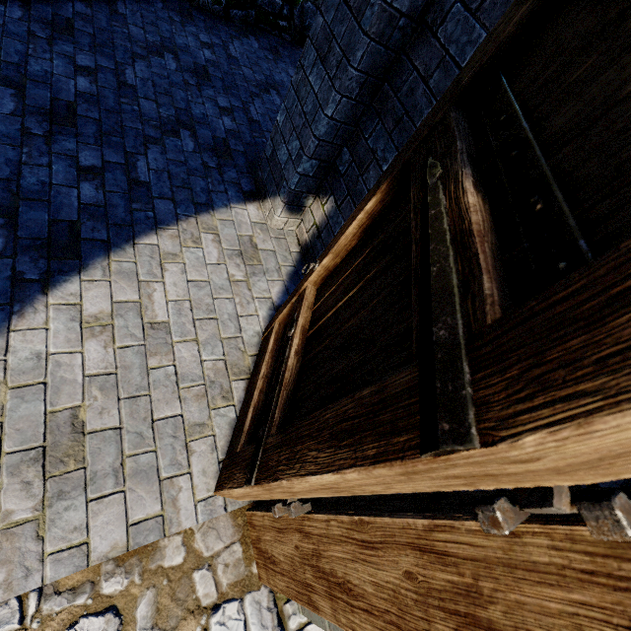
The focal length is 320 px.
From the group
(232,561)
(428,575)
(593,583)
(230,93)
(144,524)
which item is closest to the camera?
(593,583)

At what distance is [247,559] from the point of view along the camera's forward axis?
6.71 ft

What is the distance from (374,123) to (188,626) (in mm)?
3532

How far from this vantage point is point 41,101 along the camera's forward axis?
293 centimetres

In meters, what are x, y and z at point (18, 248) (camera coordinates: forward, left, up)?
(2.26, 2.13, 0.48)

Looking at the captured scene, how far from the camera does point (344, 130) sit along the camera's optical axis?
267 cm

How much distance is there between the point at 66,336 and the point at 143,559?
148 cm

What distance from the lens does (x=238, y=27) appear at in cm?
543

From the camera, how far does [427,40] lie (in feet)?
6.67

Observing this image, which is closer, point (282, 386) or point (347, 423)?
point (347, 423)

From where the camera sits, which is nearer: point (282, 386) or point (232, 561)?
point (282, 386)

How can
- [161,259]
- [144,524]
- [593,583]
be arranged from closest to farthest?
[593,583] < [144,524] < [161,259]

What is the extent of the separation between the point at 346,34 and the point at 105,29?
3.51 m

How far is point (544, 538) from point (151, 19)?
21.2 ft

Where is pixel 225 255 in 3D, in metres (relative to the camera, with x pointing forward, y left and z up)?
(3.06, 0.88, 0.58)

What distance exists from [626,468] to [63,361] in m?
2.65

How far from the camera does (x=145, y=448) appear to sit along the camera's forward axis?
2.05 metres

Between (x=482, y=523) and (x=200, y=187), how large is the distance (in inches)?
140

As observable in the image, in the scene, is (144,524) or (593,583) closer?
(593,583)

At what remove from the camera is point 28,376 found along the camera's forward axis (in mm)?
1953

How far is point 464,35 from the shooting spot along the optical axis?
1.83 m

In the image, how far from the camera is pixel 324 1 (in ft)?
7.95

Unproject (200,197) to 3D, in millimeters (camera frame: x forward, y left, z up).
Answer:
(3262, 1187, 1218)
